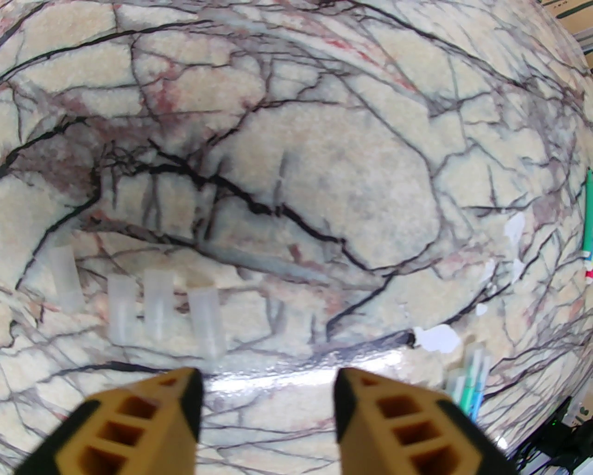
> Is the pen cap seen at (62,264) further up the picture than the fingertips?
Yes.
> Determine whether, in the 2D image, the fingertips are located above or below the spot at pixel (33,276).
In the 2D image, the fingertips are below the spot at pixel (33,276).
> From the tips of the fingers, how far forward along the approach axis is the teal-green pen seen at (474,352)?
Close to 48 millimetres.
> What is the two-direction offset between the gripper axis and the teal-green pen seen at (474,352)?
Move the gripper 162 millimetres right and 82 millimetres down.
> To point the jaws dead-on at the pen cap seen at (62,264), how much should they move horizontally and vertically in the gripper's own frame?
105 millimetres left and 2 millimetres up.
